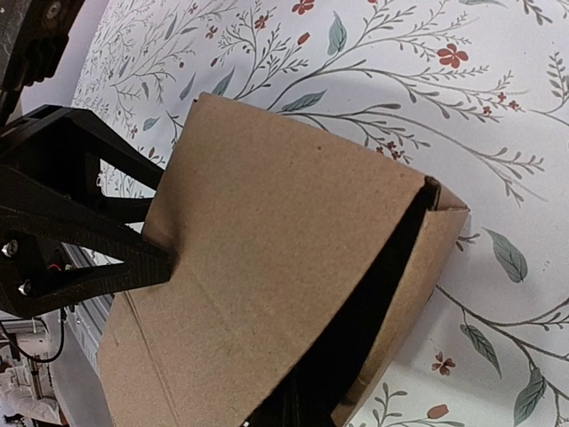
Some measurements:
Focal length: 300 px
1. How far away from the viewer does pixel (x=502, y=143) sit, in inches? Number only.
4.1
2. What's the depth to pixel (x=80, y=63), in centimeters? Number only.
50.6
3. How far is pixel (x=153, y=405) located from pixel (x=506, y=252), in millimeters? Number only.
160
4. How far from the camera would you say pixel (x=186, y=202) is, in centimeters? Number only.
11.1
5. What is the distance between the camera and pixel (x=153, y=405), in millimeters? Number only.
102
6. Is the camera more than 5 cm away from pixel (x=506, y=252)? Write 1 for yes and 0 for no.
1
